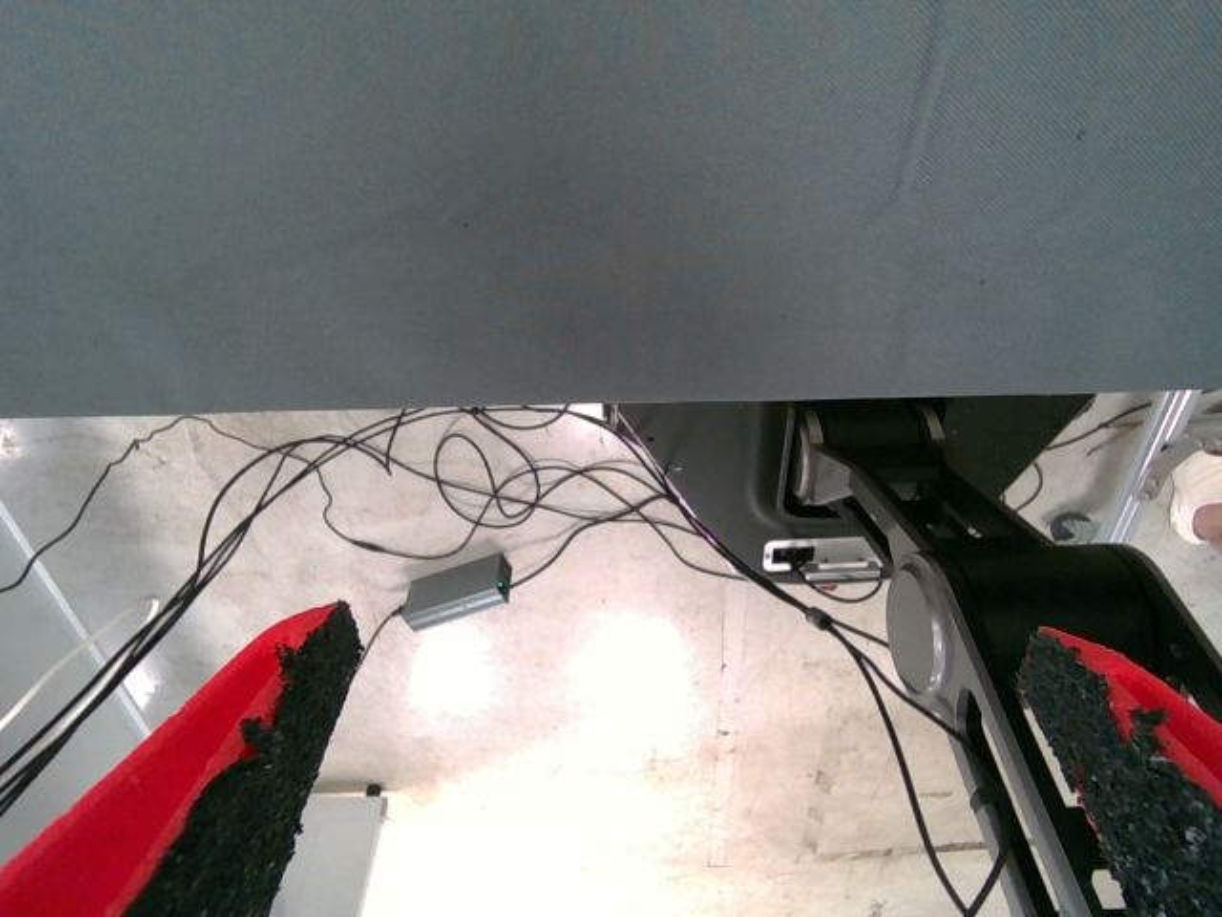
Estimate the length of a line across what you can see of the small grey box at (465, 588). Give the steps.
Actual size ≈ 21.8 cm
Endpoints: (404, 608), (510, 575)
Size in the image = √((510 - 404)² + (608 - 575)²) = 111 px
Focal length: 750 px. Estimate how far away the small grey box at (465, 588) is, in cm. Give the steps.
Distance from the camera = focal length · actual size / size in the image = 750 · 21.8 / 111 = 147.3 cm
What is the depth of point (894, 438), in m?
0.870
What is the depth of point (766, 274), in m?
0.225
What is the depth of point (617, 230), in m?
0.216
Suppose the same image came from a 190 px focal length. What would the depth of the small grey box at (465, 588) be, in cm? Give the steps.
Distance from the camera = focal length · actual size / size in the image = 190 · 21.8 / 111 = 37.3 cm
